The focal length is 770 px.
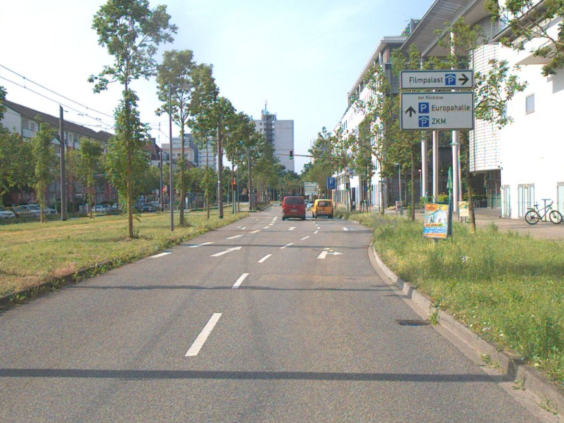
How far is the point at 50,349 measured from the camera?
8065 millimetres

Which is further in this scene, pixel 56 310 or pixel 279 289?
pixel 279 289

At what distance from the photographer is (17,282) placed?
12.7m

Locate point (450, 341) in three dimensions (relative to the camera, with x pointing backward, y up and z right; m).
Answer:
(-8.50, -1.37, 1.85)

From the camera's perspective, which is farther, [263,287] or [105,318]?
[263,287]

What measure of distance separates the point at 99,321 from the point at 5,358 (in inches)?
93.6

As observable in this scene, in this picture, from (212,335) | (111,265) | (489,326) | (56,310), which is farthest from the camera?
(111,265)

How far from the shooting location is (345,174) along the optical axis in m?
75.3

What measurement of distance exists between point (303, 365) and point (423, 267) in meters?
7.72

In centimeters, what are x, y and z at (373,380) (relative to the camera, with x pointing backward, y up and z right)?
(-673, -140, 80)

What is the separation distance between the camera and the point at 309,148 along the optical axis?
79276 millimetres

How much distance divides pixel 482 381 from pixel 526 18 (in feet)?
36.3

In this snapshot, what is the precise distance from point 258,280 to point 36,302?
15.0 ft

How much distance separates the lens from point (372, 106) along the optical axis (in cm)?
3751

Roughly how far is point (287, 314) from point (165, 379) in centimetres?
398

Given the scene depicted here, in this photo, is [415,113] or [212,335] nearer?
[212,335]

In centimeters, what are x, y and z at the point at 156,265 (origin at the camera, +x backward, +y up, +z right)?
(-1827, -121, -294)

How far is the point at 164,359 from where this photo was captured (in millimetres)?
7543

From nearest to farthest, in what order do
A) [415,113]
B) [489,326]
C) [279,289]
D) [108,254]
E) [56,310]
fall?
[489,326] < [56,310] < [279,289] < [108,254] < [415,113]

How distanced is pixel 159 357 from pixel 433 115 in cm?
1484

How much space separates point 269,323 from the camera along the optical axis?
987 centimetres

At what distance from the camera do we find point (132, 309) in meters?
11.1

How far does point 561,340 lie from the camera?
690cm
